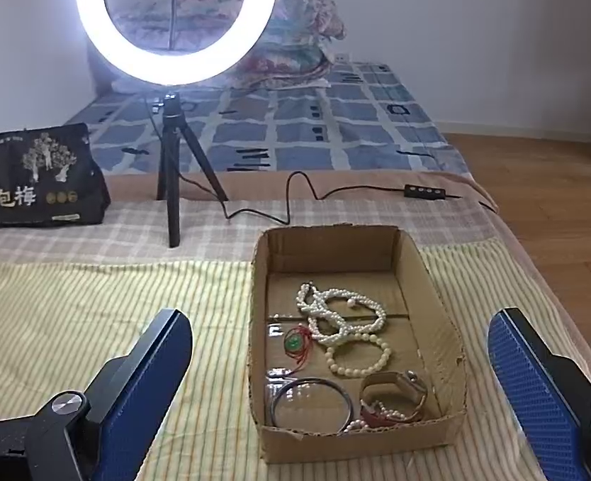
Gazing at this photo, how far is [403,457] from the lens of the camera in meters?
0.33

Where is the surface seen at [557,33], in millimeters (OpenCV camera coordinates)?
(1174, -918, 1547)

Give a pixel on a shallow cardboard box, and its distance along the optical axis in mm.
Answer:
(441,327), 387 mm

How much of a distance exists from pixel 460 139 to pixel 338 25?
0.90 m

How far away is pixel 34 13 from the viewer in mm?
830

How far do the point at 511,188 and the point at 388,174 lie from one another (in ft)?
2.94

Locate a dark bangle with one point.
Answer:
(310, 401)

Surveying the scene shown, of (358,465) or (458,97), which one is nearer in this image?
(358,465)

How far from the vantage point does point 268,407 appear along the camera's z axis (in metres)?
0.37

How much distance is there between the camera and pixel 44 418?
71 millimetres

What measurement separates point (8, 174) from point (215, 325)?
0.42 meters

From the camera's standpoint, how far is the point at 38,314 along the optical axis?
454 mm

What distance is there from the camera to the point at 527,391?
0.08 meters

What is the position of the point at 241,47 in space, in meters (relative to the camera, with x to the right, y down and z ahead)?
(-0.069, -0.230, 0.487)

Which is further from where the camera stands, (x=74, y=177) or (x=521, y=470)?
(x=74, y=177)

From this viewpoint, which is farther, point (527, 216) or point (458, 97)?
point (458, 97)

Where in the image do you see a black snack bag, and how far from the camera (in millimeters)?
(37,178), 581 millimeters

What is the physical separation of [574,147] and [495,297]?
1.75 metres

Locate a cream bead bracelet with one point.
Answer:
(360, 355)

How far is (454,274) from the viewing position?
516 mm

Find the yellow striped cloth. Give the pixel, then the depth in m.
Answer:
[16,334], 0.424 m

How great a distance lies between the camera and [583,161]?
1.62 metres
